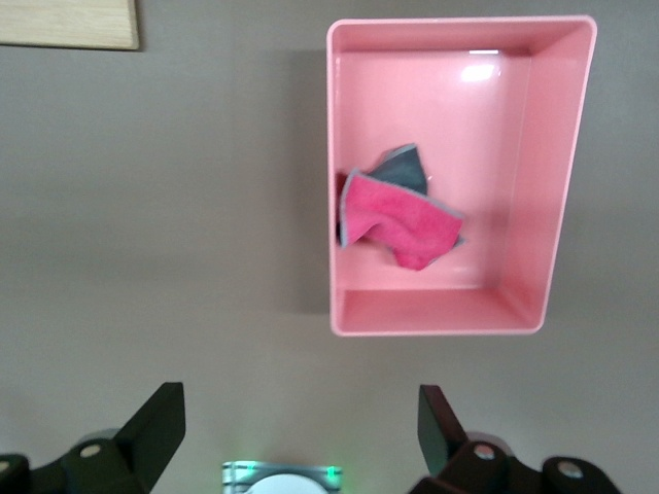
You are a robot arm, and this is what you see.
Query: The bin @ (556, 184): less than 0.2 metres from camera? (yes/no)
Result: No.
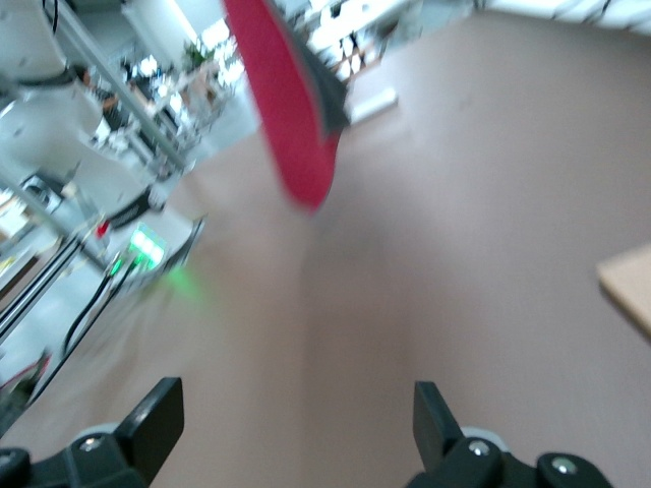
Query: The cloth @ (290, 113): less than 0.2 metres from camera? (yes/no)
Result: No.
